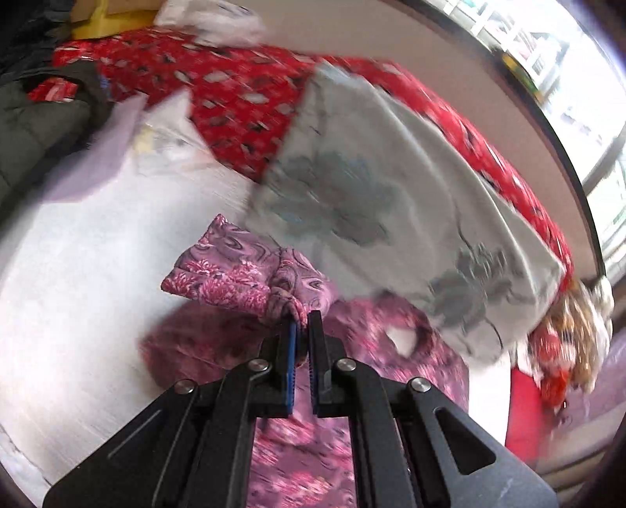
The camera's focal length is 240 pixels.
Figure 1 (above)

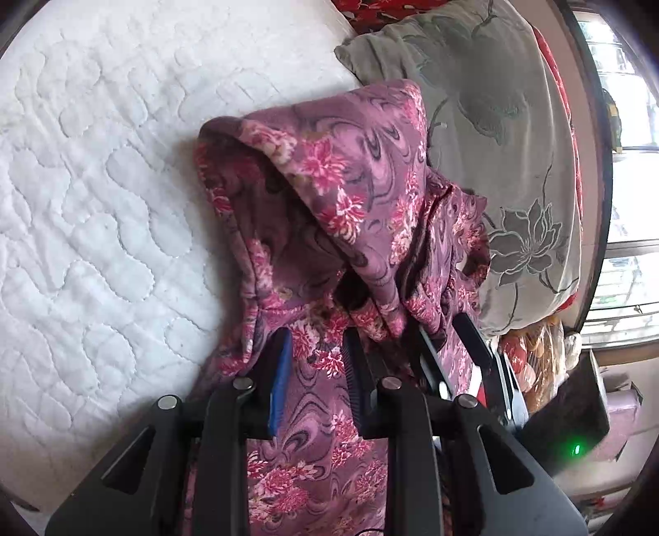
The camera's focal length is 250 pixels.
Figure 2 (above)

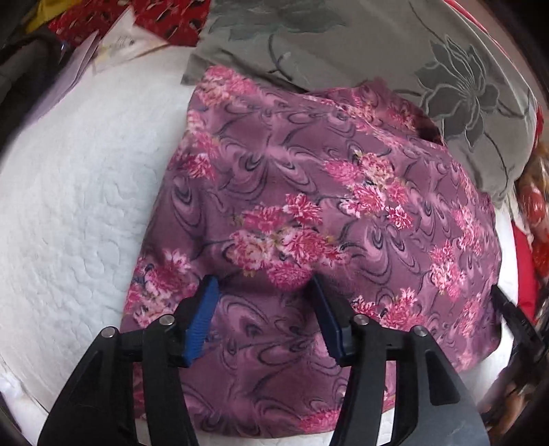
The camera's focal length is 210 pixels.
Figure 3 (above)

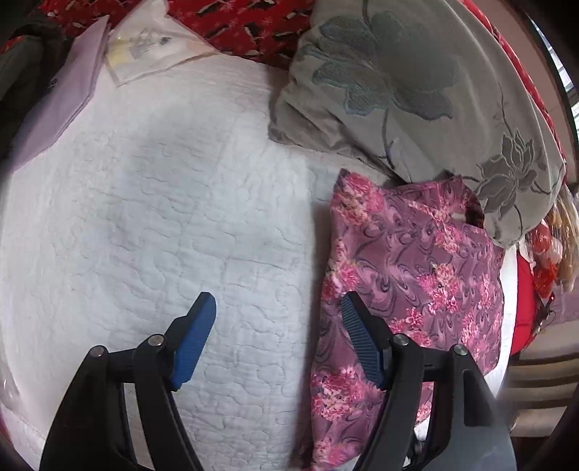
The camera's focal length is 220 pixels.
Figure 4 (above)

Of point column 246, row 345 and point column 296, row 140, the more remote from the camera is point column 296, row 140.
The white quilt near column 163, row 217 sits 0.158 m from the camera.
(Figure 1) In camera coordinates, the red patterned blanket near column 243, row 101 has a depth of 0.347 m.
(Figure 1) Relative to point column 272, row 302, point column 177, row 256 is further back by 0.136 m.
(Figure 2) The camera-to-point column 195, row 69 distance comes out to 0.114 m.
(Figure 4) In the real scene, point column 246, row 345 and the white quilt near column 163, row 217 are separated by 0.118 m, point to point.
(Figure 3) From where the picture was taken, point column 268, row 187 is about 0.133 m away.
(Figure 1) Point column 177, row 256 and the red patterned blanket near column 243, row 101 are 0.289 m apart.
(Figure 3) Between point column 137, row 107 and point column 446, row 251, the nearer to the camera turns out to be point column 446, row 251.
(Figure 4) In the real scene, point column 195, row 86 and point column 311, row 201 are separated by 0.204 m, point to point.
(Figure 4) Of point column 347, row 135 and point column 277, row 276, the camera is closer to point column 277, row 276.
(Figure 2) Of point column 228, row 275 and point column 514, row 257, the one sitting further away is point column 514, row 257.
